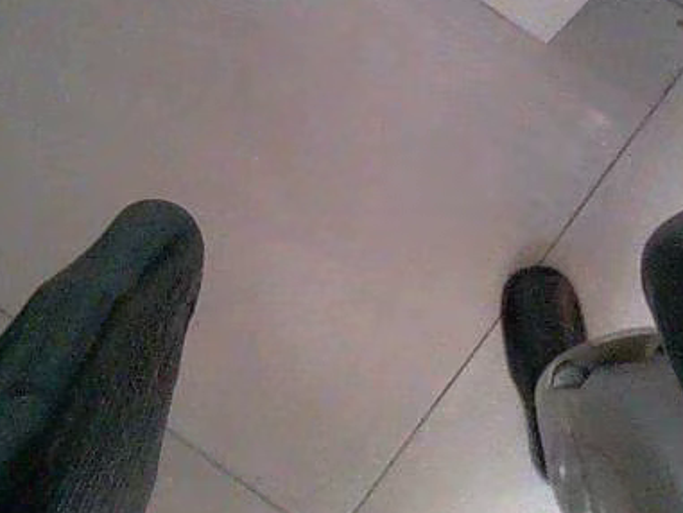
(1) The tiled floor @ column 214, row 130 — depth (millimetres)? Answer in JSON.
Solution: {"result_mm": 646}
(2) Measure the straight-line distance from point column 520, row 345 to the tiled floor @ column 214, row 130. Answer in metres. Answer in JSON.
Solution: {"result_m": 0.321}
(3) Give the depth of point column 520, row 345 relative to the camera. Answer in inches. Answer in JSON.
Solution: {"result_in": 23.5}
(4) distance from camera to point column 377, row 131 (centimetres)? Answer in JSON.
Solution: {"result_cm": 62.1}
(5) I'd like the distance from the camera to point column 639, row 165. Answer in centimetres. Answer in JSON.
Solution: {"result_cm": 59.4}
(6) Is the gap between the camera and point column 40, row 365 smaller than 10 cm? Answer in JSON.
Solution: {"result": true}
